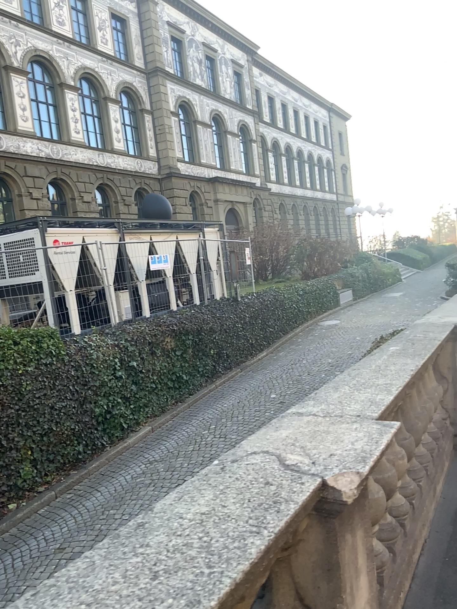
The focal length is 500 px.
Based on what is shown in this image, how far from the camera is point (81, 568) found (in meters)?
0.95

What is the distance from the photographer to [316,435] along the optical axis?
157 cm

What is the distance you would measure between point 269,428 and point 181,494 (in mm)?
521

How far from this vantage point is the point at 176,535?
1021 mm

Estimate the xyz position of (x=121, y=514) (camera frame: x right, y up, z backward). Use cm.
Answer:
(-25, -51, -118)

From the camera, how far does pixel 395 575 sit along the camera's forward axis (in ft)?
7.48

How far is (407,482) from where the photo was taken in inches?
113

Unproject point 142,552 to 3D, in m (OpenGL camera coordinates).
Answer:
(-0.16, -0.49, -0.97)

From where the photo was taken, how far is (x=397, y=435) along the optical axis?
9.44ft

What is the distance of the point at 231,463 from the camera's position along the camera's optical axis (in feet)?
4.50

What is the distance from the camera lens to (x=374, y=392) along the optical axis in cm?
205

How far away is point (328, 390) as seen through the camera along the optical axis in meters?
2.10

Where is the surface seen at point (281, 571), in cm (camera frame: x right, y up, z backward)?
(16, -80, -148)

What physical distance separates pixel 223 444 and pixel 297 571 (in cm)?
41
